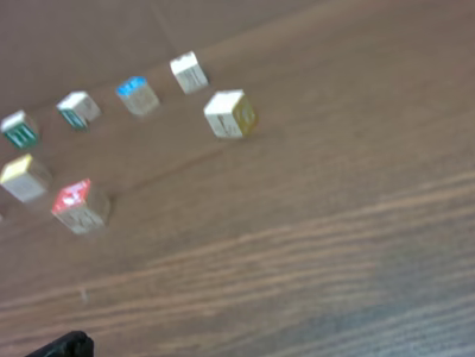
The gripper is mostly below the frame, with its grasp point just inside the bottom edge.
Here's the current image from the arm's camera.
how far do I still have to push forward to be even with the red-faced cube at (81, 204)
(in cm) The red-faced cube at (81, 204) is 20.8cm ahead.
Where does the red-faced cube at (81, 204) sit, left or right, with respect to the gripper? Easy: left.
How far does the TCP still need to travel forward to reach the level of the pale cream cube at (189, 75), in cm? 38.2cm from the fingertips.
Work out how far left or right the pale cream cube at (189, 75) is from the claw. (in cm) Estimate: 12.2cm left.
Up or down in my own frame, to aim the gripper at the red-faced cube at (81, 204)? Move the gripper down.
